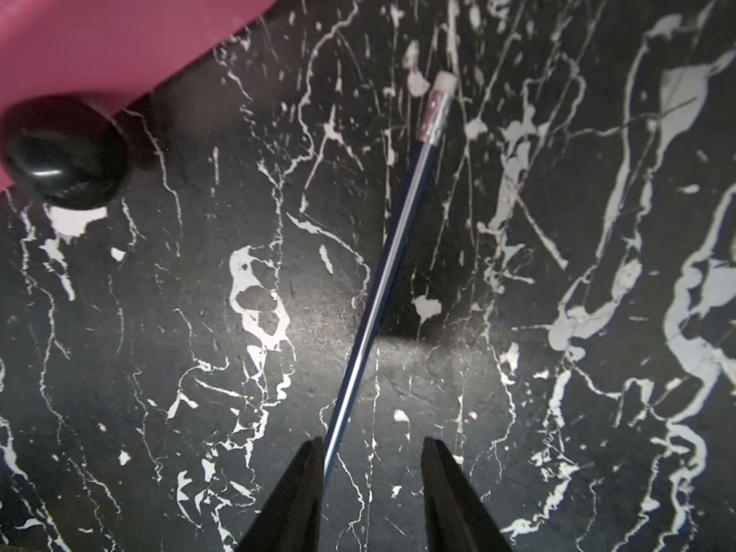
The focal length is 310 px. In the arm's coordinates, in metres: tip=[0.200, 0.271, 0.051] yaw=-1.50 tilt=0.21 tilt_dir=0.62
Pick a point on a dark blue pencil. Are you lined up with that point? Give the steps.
Dark blue pencil: at (388, 268)
Spot straight below the gripper: (386, 376)
Gap right in the image ~ 0.000 m
Gap up in the image ~ 0.046 m
Image right, in the arm's axes = (cos(yaw), sin(yaw)) = (cos(-1.50), sin(-1.50)) = (0.071, -0.997)
Image up, in the arm's axes = (-sin(yaw), cos(yaw)) = (0.997, 0.071)
Move = gap right * image right + gap up * image up = 0.000 * (0.071, -0.997) + 0.046 * (0.997, 0.071) = (0.046, 0.003) m
Target = tip + move = (0.200, 0.271) + (0.046, 0.003) = (0.246, 0.274) m
Distance to move = sqrt(0.046**2 + 0.003**2) = 0.046 m
Lined up (within 0.02 m)? 0.046 >= 0.02, so no
